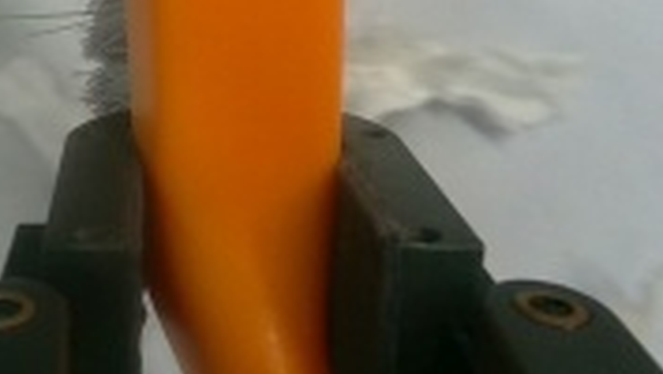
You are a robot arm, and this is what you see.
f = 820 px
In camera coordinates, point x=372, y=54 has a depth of 224 millimeters.
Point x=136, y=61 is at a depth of 90 millimeters.
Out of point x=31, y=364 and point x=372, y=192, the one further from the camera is point x=372, y=192.
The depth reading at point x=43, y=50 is 215 millimeters.
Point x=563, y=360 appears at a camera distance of 71 millimeters.
